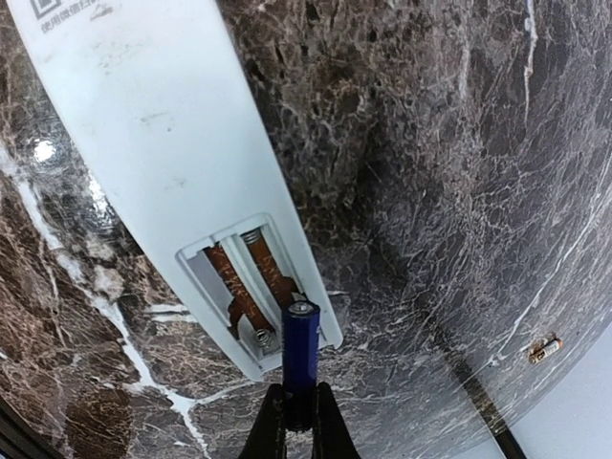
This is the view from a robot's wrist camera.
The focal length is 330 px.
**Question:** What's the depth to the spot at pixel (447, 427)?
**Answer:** 11.5 in

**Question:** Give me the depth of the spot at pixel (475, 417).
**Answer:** 12.2 in

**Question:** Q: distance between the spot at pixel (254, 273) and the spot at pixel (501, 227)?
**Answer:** 4.4 in

